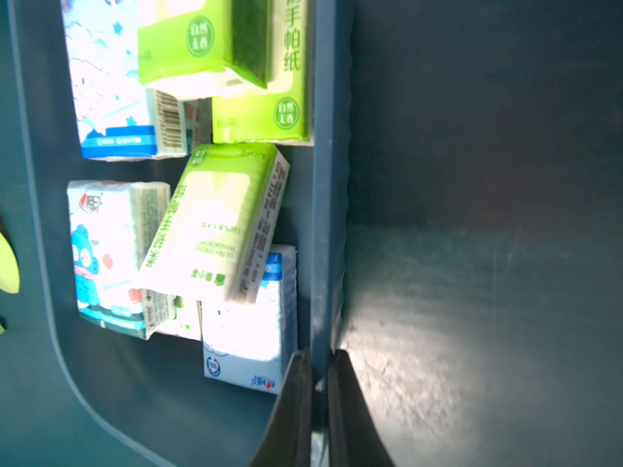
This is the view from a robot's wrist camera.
i need the depth for the surface at column 615, row 360
A) 19.4 cm B) 11.0 cm
Answer: B
How far away does the surface at column 182, row 103 sit from the point where this was shot?
A) 6.0 cm B) 12.0 cm C) 23.9 cm D) 47.8 cm
Answer: B
How far from the camera would you say the surface at column 520, row 193 is?
A) 30.2 cm B) 18.4 cm C) 6.8 cm D) 11.2 cm
Answer: D
Quick check: how far is the surface at column 560, row 364 from the surface at column 555, row 215?
A) 3.0 cm B) 1.5 cm C) 6.1 cm
Answer: C
Measure how far the surface at column 615, row 360 and the surface at column 182, row 103 are from each other.
A) 10.2 cm B) 44.3 cm C) 21.2 cm D) 92.3 cm
Answer: C
How much distance separates the camera from the surface at column 243, row 239?
A) 48.1 cm B) 10.4 cm C) 4.8 cm D) 22.4 cm
Answer: B
What distance separates the surface at column 555, row 215 from the camera?
A) 22.8 cm B) 10.9 cm
Answer: B
In this picture, how far from the camera is the surface at column 180, row 154?
A) 12.3 cm B) 5.6 cm C) 26.9 cm D) 2.5 cm
Answer: A
